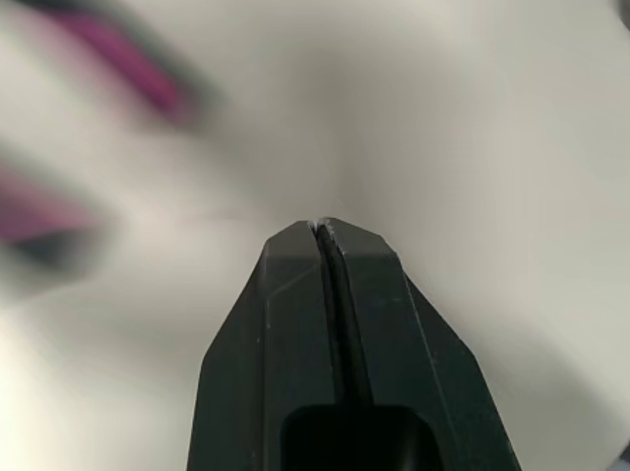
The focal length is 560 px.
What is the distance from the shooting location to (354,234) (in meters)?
0.084

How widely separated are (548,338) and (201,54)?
0.342ft

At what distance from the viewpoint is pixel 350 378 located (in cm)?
6.3

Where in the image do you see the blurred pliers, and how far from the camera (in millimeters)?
[118, 61], 115 millimeters

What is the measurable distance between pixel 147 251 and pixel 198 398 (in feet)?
0.186

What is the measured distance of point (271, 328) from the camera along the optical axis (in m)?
0.065

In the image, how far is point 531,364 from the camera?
13.5 centimetres

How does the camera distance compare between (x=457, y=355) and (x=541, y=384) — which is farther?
(x=541, y=384)

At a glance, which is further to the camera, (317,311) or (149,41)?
(149,41)

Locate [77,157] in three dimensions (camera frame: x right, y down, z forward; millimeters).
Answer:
(-49, -16, 110)

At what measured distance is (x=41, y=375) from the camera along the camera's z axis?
103mm

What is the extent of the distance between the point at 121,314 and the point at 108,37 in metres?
0.060

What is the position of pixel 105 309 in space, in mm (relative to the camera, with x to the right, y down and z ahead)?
(-41, 14, 108)

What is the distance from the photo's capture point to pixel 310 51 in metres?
0.130

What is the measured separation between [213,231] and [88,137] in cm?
3.2

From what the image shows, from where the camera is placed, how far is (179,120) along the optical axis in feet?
0.386

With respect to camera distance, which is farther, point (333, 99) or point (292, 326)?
point (333, 99)

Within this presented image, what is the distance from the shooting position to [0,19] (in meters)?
0.109
